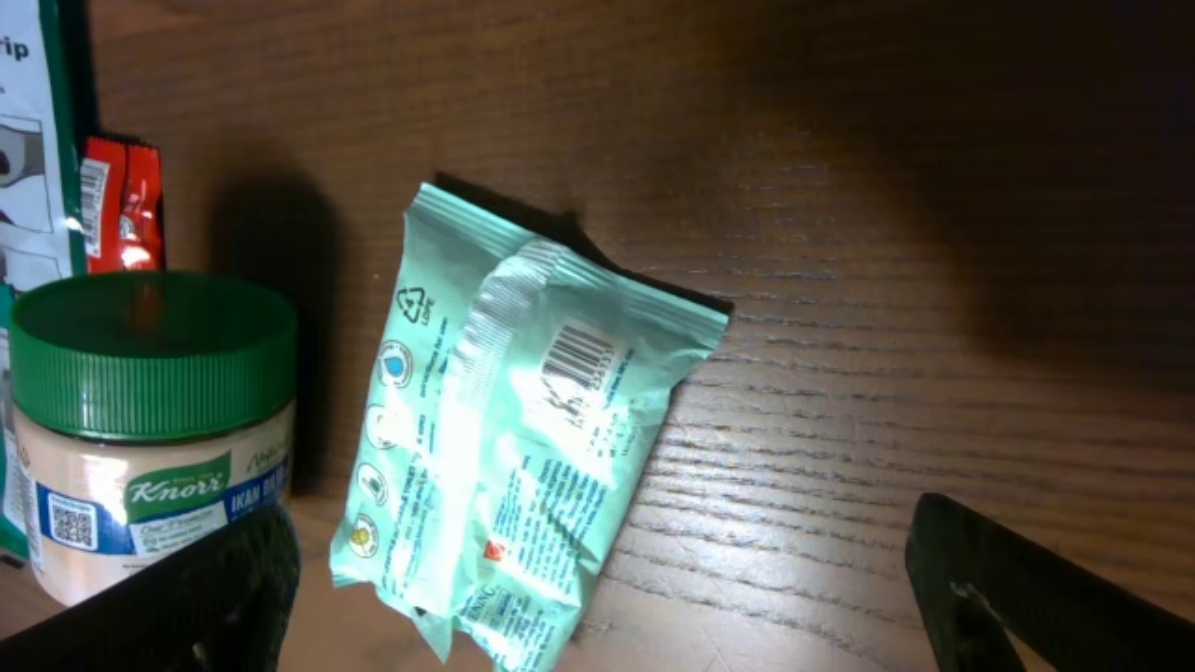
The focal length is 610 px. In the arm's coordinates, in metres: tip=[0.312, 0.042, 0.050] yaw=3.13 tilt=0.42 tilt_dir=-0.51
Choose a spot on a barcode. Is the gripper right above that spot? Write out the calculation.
Barcode: pixel (579, 361)
Going straight down, the gripper lands at: (684, 421)
Gap right in the picture ≈ -0.021 m
Gap up in the picture ≈ 0.018 m
Picture right, in the arm's axes = (cos(yaw), sin(yaw)) = (cos(3.13), sin(3.13)) = (-1.000, 0.012)
Picture up, in the arm's axes = (-sin(yaw), cos(yaw)) = (-0.012, -1.000)
Move = gap right × picture right + gap up × picture up = -0.021 × (-1.000, 0.012) + 0.018 × (-0.012, -1.000) = (0.021, -0.018) m
Target = tip + move = (0.312, 0.042) + (0.021, -0.018) = (0.333, 0.024) m
Length of the move = √(0.021² + (-0.018)²) = 0.028 m
Lined up (within 0.02 m)? 0.028 ≥ 0.02, so no
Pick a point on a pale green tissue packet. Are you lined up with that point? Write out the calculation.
Pale green tissue packet: pixel (536, 353)
Going straight down, the gripper lands at: (684, 421)
Gap right in the picture ≈ -0.031 m
Gap up in the picture ≈ 0.020 m
Picture right, in the arm's axes = (cos(yaw), sin(yaw)) = (cos(3.13), sin(3.13)) = (-1.000, 0.012)
Picture up, in the arm's axes = (-sin(yaw), cos(yaw)) = (-0.012, -1.000)
Move = gap right × picture right + gap up × picture up = -0.031 × (-1.000, 0.012) + 0.020 × (-0.012, -1.000) = (0.031, -0.020) m
Target = tip + move = (0.312, 0.042) + (0.031, -0.020) = (0.343, 0.022) m
Length of the move = √(0.031² + (-0.020)²) = 0.037 m
Lined up (within 0.02 m)? 0.037 ≥ 0.02, so no
